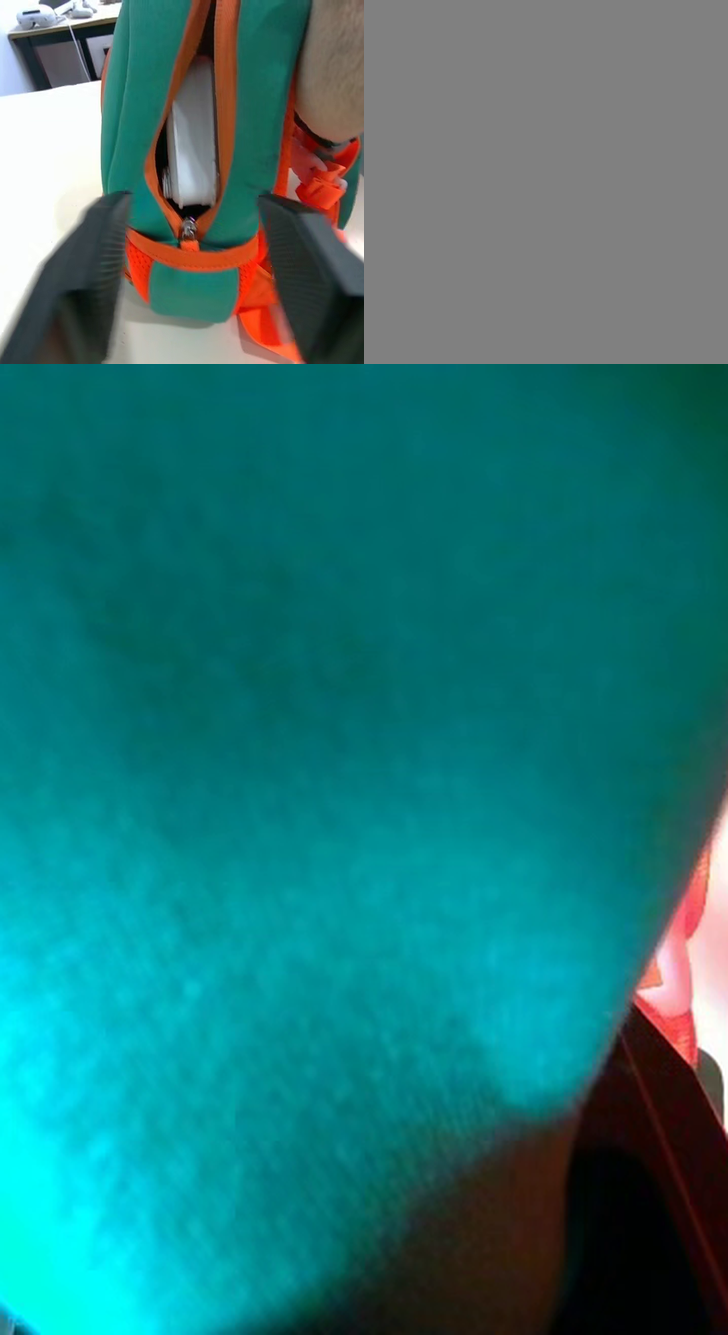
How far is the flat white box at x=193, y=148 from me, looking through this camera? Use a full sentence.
The z-distance from the camera to the flat white box at x=193, y=148 is 0.13 meters.
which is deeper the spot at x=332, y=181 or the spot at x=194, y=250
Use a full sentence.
Out of the spot at x=332, y=181 and the spot at x=194, y=250, the one further from the camera is the spot at x=332, y=181.
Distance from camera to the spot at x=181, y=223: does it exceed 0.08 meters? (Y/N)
Y
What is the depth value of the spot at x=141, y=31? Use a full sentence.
The photo places the spot at x=141, y=31 at a depth of 0.10 meters.
